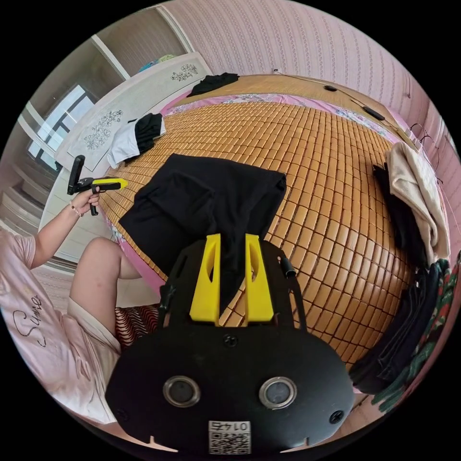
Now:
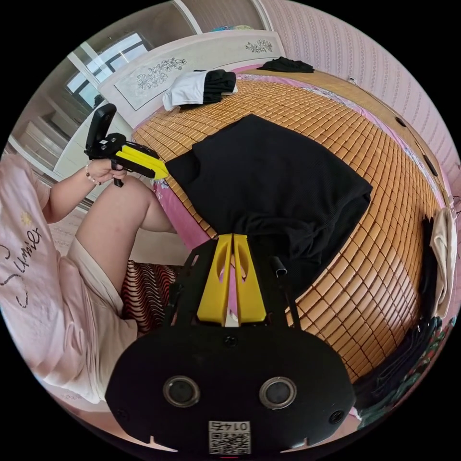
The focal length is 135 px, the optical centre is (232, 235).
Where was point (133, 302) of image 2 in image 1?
[126, 339]
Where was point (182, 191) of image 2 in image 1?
[134, 242]
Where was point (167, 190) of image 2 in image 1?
[126, 244]
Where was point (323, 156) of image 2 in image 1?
[228, 170]
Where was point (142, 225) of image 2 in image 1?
[120, 276]
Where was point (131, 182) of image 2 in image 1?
[99, 242]
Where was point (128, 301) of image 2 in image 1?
[122, 340]
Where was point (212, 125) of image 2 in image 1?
[148, 174]
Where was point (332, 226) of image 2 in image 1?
[241, 233]
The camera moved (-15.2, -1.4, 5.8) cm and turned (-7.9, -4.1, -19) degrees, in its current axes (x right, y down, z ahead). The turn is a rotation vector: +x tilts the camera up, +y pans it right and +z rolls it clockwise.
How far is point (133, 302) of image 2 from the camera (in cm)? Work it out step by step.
Same point in image 1: (126, 339)
Lens distortion: too large to triangulate
Estimated depth ≈ 32.4 cm
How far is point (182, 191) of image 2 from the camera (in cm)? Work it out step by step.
Same point in image 1: (134, 242)
Lens distortion: too large to triangulate
Estimated depth ≈ 36.0 cm
